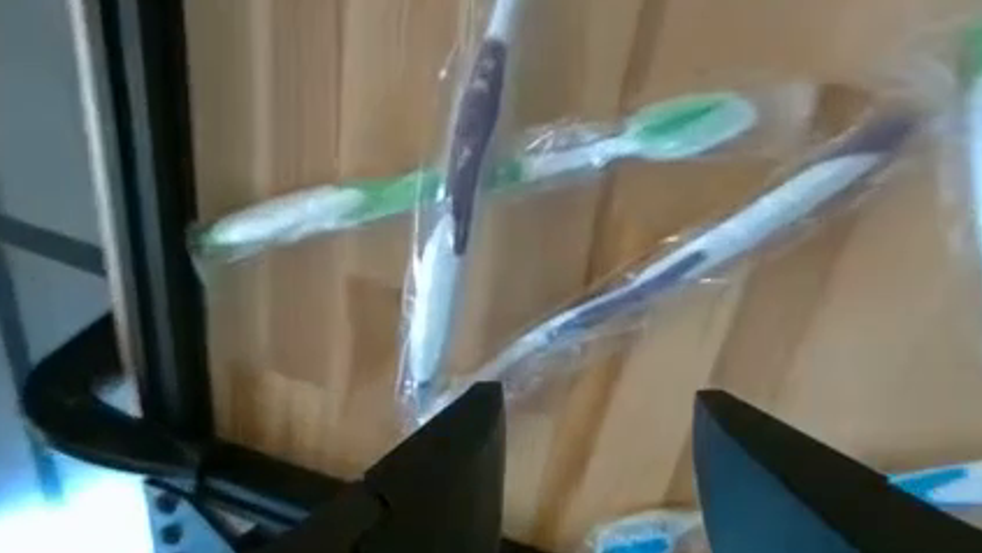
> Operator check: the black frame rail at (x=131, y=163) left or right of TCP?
Left, no doubt.
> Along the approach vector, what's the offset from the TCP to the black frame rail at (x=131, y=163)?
5.7 in forward.
